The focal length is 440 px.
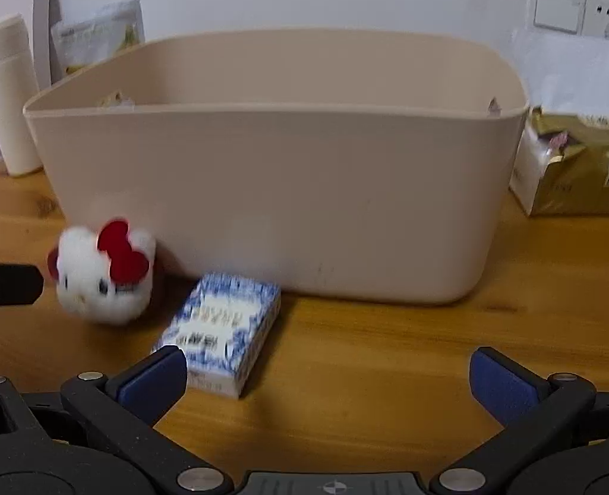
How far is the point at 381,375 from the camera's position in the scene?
0.684 feet

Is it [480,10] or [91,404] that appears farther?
[480,10]

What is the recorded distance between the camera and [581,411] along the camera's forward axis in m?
0.072

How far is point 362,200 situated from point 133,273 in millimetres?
118

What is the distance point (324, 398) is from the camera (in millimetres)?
200

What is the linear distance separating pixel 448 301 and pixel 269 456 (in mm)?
128

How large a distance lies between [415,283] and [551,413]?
153 mm

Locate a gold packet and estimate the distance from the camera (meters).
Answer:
[594,172], 0.277 meters

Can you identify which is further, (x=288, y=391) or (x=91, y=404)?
(x=288, y=391)

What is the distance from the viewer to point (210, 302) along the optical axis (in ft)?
0.738

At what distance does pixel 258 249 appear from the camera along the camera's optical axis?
226mm

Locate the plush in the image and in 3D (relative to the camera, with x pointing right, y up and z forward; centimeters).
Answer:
(107, 276), at (-10.2, -1.5, 21.4)

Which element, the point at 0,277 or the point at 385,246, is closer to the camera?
the point at 0,277

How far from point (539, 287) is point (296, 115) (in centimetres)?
18.6

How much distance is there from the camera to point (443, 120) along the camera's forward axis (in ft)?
0.527

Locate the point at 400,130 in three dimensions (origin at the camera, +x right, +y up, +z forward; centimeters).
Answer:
(3.7, 4.6, 16.6)

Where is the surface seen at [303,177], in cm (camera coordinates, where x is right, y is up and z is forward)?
(-0.1, 3.0, 19.0)

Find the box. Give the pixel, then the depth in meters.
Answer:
(223, 333), 0.207 meters

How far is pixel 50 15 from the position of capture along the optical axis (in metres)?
0.642

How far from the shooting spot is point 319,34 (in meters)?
0.334
